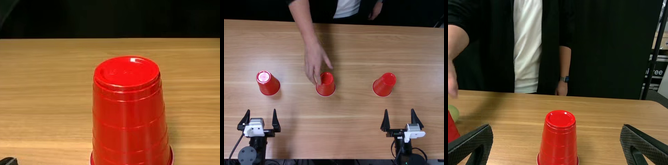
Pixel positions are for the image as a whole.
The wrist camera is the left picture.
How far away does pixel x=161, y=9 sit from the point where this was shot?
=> 63.7 cm
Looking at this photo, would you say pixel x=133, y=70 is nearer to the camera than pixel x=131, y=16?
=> Yes
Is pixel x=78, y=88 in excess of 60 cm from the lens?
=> No
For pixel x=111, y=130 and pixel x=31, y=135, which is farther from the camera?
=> Pixel x=31, y=135
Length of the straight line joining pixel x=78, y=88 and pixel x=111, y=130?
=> 21.1 cm
